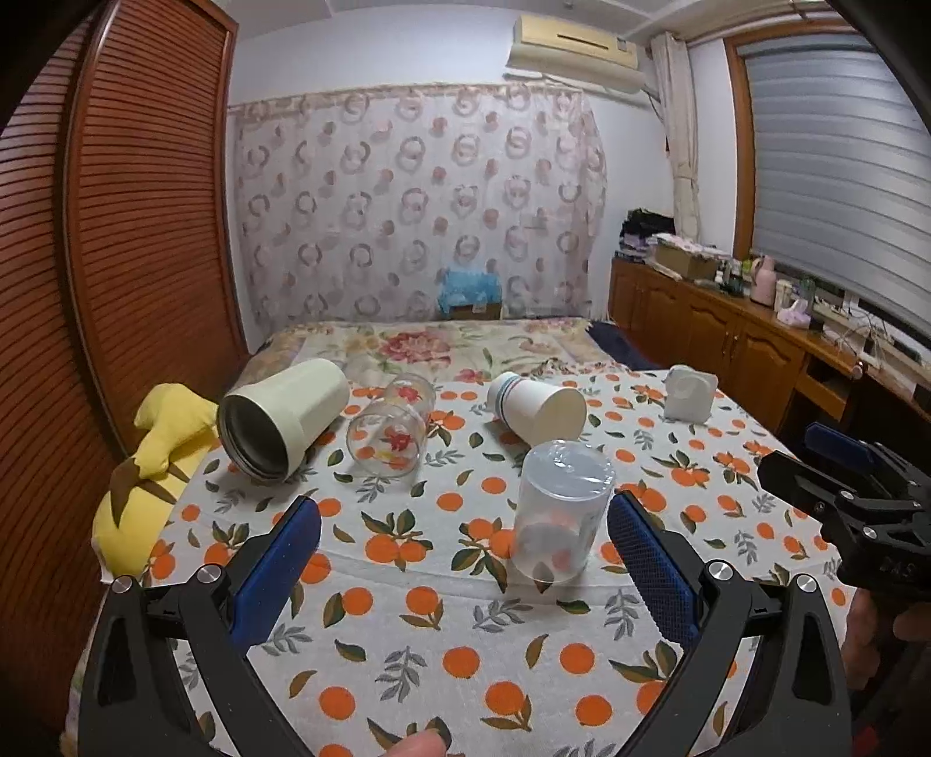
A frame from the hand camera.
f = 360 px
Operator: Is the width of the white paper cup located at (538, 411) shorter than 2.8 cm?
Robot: no
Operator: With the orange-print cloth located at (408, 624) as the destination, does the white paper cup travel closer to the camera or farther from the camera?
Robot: closer
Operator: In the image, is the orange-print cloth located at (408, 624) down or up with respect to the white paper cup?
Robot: down
